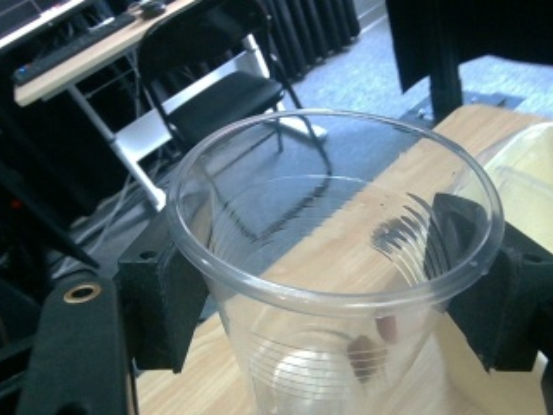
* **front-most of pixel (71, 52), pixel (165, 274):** pixel (165, 274)
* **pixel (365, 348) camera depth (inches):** 2.7
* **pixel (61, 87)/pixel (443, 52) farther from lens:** pixel (443, 52)
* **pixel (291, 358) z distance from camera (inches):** 3.0
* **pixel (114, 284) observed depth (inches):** 2.8
